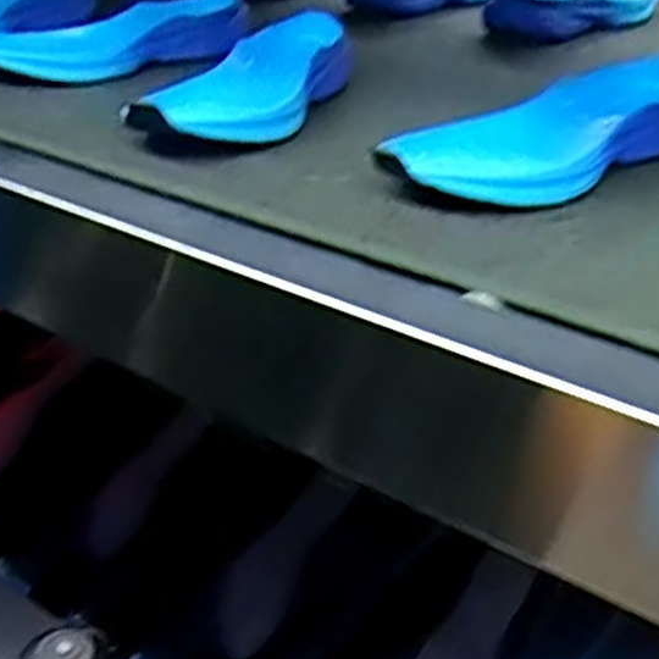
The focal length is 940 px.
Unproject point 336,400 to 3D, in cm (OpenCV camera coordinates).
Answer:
(0.4, 4.7, 61.4)

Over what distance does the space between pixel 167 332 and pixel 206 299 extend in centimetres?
6.7

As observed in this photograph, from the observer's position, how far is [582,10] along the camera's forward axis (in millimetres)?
859

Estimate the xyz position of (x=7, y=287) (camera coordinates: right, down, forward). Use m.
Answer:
(-0.382, -0.050, 1.110)

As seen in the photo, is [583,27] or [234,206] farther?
[583,27]

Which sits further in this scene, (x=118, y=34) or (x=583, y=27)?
(x=583, y=27)

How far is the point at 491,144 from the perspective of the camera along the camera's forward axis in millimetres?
564

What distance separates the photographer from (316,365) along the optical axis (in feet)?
2.041

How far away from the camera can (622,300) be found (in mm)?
440

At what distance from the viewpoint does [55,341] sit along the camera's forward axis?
1127 millimetres

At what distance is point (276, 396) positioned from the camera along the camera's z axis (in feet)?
2.057

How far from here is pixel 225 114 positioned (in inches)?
23.68

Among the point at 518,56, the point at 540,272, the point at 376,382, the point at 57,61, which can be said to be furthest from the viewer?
the point at 518,56

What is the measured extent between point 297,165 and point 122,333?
2.188ft

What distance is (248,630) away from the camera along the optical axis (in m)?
0.812

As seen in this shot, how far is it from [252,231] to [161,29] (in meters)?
0.352

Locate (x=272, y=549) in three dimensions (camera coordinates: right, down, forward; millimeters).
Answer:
(-52, 201, 851)

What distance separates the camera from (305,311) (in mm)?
626

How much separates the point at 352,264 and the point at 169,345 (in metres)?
0.793

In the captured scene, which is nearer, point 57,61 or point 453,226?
point 453,226

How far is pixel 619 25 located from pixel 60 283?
2.220ft

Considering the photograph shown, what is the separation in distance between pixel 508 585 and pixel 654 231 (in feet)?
1.267

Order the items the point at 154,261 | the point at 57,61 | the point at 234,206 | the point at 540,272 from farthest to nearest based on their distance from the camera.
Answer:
the point at 154,261
the point at 57,61
the point at 234,206
the point at 540,272
